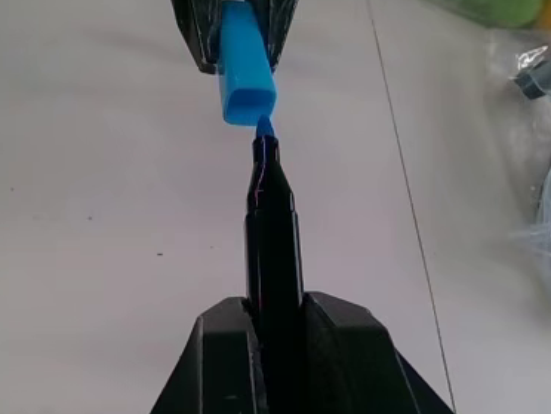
Q1. Give me the width of the blue cap near column 246, row 79, please. (Unit: centimeters)
A1. 1.0cm

Q2. Depth to the blue cap near column 246, row 79, please.
[A] 11.7cm
[B] 5.4cm
A2. A

